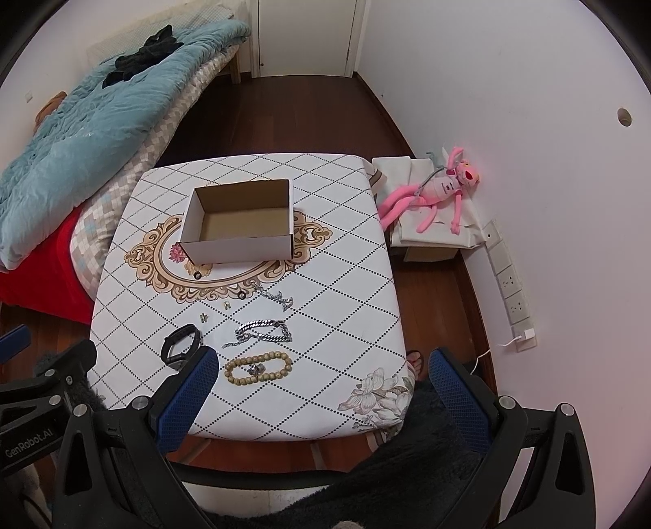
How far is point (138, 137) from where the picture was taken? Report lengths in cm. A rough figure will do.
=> I'd say 48 cm.
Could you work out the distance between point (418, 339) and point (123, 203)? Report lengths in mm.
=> 988 mm or so.
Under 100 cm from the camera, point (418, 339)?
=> Yep
